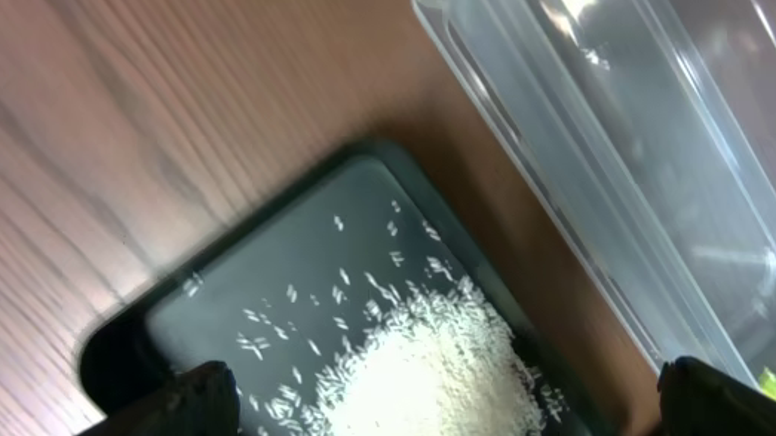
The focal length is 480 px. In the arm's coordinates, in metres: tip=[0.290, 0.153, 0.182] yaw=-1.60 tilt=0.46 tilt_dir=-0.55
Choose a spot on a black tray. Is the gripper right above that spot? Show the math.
Black tray: pixel (318, 243)
Going straight down, the gripper lands at: (364, 254)
Gap right in the image ≈ -0.026 m
Gap up in the image ≈ 0.006 m
Image right, in the arm's axes = (cos(yaw), sin(yaw)) = (cos(-1.60), sin(-1.60)) = (-0.029, -1.000)
Image up, in the arm's axes = (-sin(yaw), cos(yaw)) = (1.000, -0.029)
Move = gap right · image right + gap up · image up = -0.026 · (-0.029, -1.000) + 0.006 · (1.000, -0.029) = (0.007, 0.026) m
New position = tip + move = (0.290, 0.153) + (0.007, 0.026) = (0.297, 0.179) m
Distance to move = √(0.007² + 0.026²) = 0.027 m
Lined up (within 0.02 m)? 0.027 ≥ 0.02, so no
